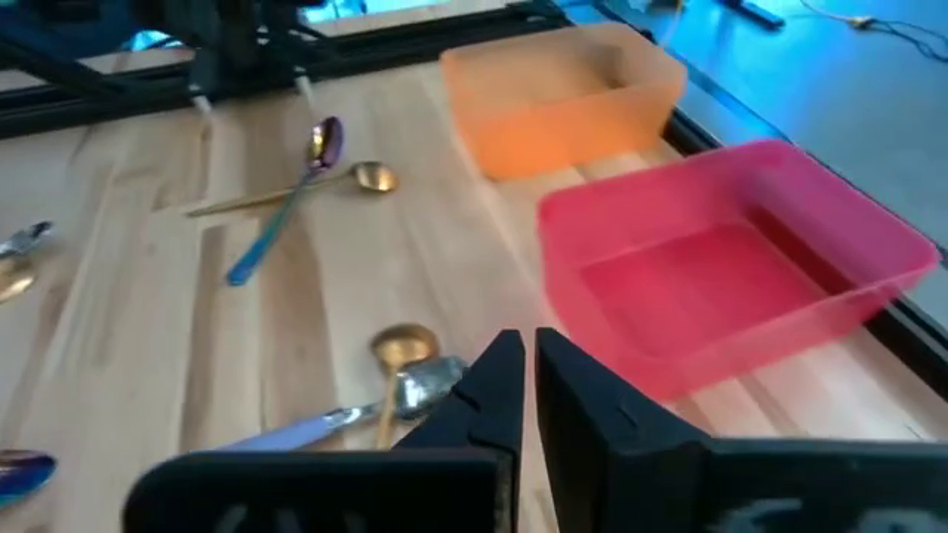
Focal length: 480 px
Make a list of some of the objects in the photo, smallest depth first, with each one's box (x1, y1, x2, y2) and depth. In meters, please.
- silver spoon: [0, 450, 56, 508], 0.249 m
- silver spoon: [218, 357, 467, 452], 0.268 m
- gold spoon: [370, 324, 440, 449], 0.293 m
- pink plastic bin: [539, 141, 938, 400], 0.330 m
- gold spoon: [0, 255, 37, 304], 0.358 m
- gold spoon: [185, 161, 398, 218], 0.409 m
- silver spoon: [227, 117, 344, 286], 0.419 m
- orange plastic bin: [440, 24, 686, 181], 0.442 m

